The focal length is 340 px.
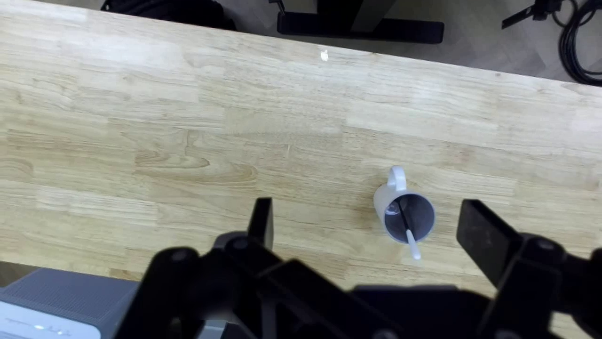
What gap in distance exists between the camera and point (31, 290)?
3.332 feet

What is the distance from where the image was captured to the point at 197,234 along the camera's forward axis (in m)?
0.692

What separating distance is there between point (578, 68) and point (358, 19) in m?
0.859

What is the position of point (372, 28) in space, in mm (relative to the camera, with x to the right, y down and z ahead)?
(241, -494, 1190)

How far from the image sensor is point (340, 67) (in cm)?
63.4

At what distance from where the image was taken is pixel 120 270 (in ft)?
2.324

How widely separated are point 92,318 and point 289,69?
893mm

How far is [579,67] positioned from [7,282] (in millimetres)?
2569

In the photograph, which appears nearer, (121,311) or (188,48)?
(188,48)

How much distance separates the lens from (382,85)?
0.638 metres

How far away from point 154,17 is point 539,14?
843mm

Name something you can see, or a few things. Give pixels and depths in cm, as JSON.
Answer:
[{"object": "grey-white box", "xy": [70, 301], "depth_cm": 101.7}, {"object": "mug", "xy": [384, 200], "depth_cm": 57.9}]

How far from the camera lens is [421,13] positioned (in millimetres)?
1276

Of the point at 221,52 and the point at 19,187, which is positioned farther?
the point at 19,187

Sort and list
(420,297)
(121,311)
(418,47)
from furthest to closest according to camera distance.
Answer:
(418,47) → (121,311) → (420,297)

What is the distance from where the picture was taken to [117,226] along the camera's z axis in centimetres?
69.2

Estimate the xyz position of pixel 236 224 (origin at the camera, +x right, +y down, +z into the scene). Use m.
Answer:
(-0.132, 0.106, 0.687)

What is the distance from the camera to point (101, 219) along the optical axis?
691 millimetres
